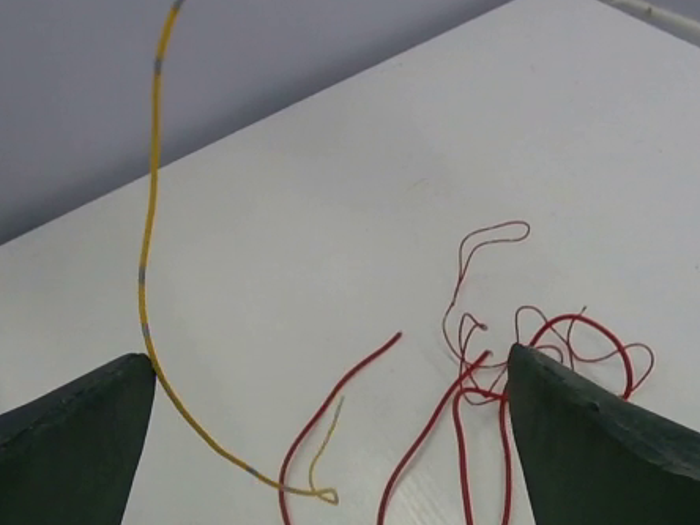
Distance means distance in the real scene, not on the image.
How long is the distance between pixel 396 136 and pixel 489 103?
9.3cm

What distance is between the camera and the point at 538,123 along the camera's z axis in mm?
548

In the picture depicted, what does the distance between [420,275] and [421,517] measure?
0.580 ft

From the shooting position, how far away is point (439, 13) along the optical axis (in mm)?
679

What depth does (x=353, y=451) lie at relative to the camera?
0.374 metres

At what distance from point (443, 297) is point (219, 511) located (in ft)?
0.668

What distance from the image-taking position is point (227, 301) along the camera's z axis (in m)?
0.473

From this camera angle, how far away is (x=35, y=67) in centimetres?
51.9

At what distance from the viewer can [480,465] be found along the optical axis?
355 mm

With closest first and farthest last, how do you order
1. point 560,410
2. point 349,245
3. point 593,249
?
point 560,410
point 593,249
point 349,245

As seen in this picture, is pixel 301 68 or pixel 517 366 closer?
pixel 517 366

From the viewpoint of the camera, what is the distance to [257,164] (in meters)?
0.579

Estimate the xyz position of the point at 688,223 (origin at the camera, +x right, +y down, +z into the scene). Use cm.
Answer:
(24.3, -2.8, 44.6)

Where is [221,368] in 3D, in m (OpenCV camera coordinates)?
(-0.090, 0.074, 0.433)

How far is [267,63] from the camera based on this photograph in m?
0.618

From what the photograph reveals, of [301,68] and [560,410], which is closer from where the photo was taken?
[560,410]

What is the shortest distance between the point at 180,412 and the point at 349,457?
11.9 cm

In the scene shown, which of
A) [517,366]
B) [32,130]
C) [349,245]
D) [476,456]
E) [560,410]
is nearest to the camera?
[560,410]

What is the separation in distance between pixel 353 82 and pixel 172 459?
0.413 m

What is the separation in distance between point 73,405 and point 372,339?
327mm

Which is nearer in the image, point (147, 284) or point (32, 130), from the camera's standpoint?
point (147, 284)

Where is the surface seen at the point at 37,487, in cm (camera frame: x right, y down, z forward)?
(-4.7, 3.4, 9.2)

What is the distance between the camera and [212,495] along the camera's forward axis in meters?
0.371
